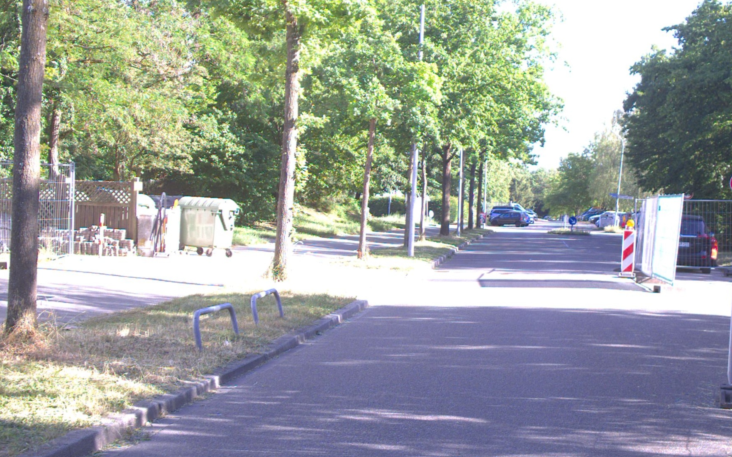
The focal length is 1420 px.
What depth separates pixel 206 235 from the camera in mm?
35234

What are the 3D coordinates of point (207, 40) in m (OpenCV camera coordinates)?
(-5.25, -6.19, 47.10)

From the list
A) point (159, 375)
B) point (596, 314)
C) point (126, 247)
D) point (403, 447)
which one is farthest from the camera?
point (126, 247)

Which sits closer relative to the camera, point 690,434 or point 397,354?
point 690,434

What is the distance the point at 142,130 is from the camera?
3725 centimetres

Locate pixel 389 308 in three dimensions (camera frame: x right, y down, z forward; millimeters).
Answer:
(363, 1252, 22398)

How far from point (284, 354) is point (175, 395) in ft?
13.0

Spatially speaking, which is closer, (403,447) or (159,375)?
(403,447)

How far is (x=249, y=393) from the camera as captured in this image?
11.9 m

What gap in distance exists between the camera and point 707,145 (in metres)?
57.6

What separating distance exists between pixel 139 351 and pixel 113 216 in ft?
66.2

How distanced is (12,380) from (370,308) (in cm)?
1194

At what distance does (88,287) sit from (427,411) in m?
11.6

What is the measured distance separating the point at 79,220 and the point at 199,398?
22.9 metres

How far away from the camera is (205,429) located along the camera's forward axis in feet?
32.4

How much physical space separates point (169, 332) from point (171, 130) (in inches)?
1133

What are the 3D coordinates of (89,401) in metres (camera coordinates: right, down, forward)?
(-1.93, 1.20, 9.88)

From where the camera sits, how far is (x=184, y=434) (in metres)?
9.68

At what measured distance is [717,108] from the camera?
2279 inches

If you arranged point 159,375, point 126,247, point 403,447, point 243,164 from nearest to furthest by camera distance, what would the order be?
point 403,447, point 159,375, point 126,247, point 243,164

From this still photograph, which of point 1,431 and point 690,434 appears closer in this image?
point 1,431

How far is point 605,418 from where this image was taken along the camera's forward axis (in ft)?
34.9

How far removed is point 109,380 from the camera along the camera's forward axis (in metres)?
11.2
